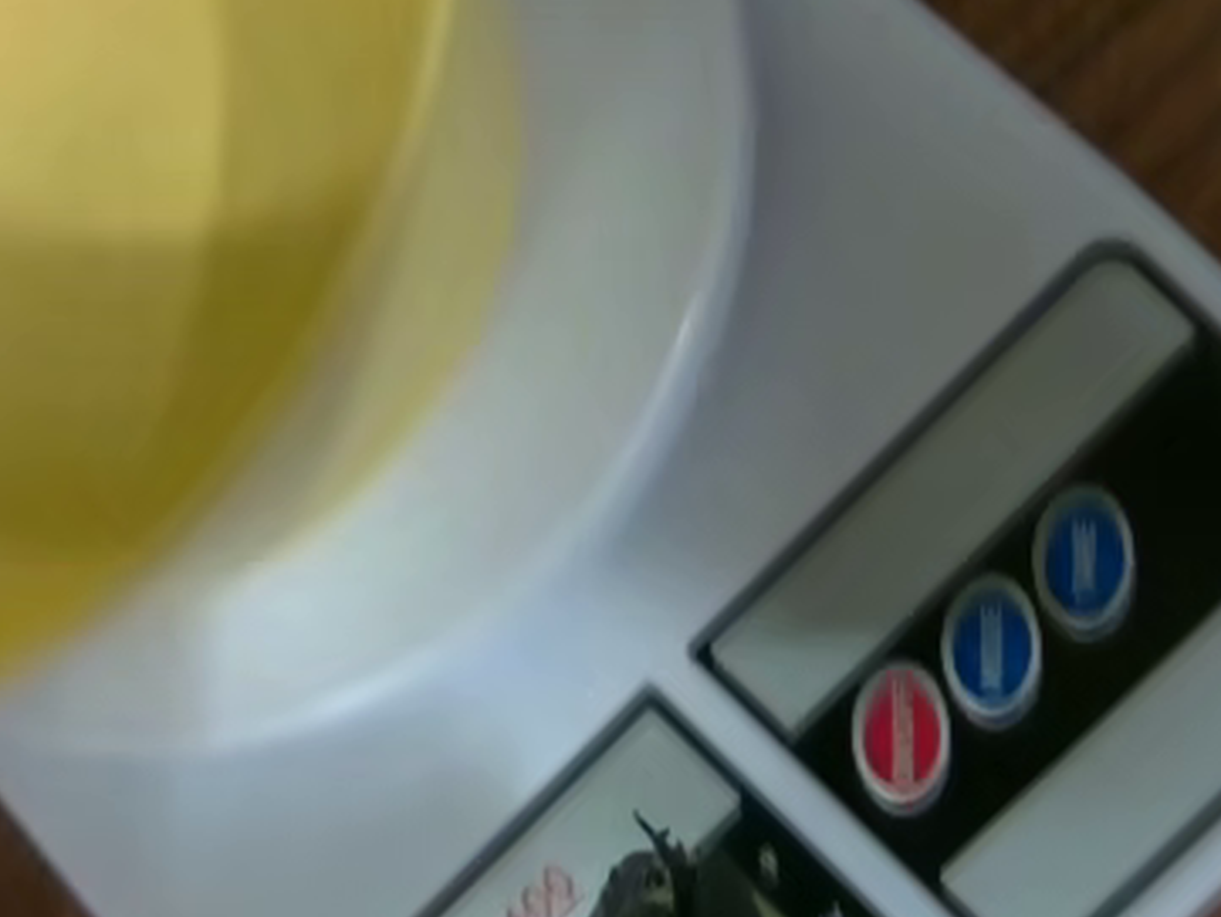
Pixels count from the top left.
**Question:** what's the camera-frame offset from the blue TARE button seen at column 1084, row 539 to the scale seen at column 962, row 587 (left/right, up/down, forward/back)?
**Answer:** left 1.3 cm, down 0.5 cm, forward 0.2 cm

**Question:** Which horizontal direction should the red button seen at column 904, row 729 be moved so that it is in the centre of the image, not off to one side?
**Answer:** left

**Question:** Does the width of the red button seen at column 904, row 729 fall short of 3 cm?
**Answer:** yes

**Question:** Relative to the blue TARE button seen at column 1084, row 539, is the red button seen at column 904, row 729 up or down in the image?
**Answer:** down

